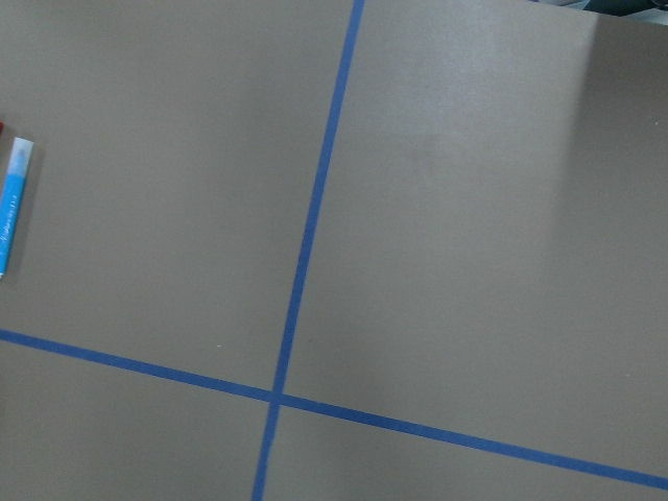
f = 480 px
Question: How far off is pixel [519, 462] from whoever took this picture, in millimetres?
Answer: 419 mm

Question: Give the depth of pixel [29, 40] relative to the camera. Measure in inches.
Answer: 18.5 in

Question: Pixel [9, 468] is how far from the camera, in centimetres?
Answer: 44.8 cm

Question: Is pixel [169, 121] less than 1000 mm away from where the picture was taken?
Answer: yes

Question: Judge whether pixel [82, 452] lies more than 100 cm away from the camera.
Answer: no

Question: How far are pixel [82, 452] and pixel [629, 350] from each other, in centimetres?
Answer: 50.1 cm

